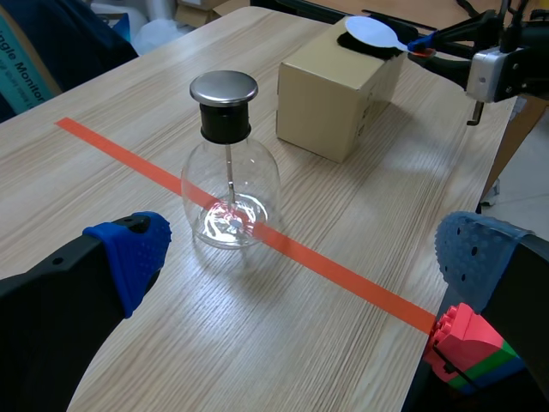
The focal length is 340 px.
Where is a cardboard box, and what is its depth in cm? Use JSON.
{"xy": [336, 89], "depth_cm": 35.5}
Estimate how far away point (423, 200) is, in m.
0.38
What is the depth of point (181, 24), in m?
2.18
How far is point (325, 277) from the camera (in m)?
0.32
